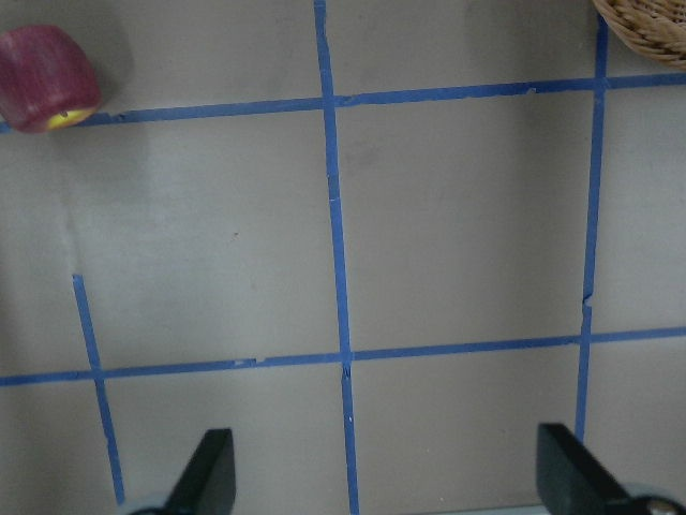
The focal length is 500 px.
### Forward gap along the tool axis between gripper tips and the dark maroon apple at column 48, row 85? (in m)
Approx. 0.220 metres.

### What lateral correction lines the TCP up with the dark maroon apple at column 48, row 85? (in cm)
Left 22.9 centimetres.

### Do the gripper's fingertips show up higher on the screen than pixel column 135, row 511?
Yes.

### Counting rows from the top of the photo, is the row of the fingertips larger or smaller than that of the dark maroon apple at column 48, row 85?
Larger.

